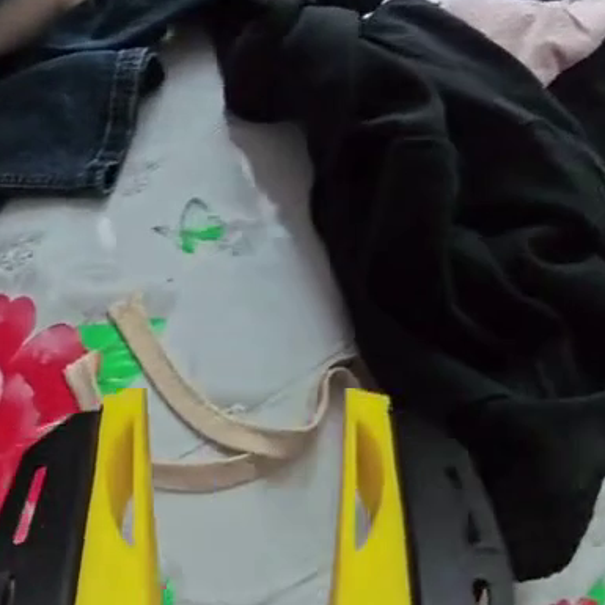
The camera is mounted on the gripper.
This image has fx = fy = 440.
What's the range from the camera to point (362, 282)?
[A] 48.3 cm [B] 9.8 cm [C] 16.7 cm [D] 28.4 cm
[D] 28.4 cm
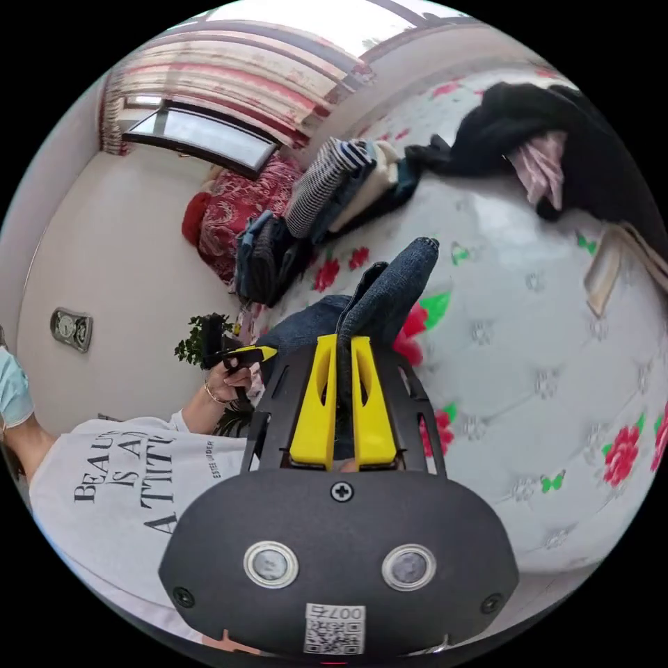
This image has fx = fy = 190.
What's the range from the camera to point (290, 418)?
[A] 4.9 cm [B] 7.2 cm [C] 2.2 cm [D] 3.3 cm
[B] 7.2 cm
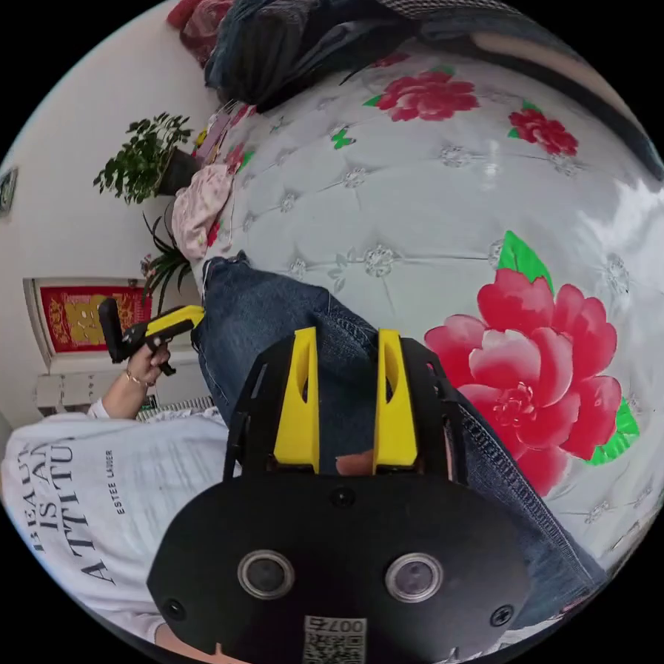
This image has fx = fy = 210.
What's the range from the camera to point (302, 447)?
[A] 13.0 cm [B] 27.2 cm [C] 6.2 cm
[C] 6.2 cm
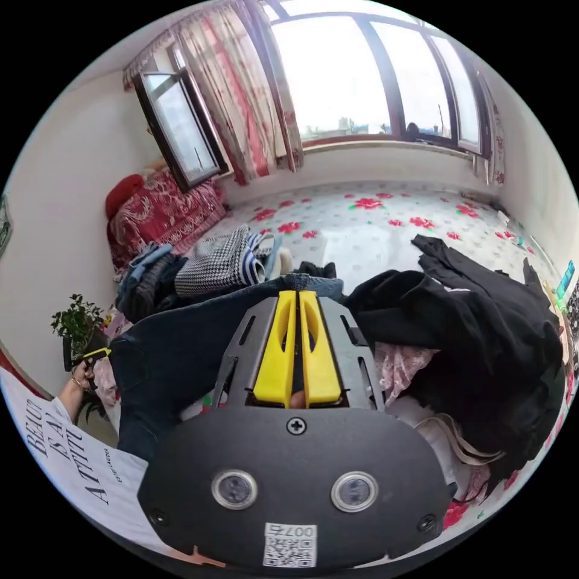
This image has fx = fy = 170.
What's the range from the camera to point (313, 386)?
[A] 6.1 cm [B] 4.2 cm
[A] 6.1 cm
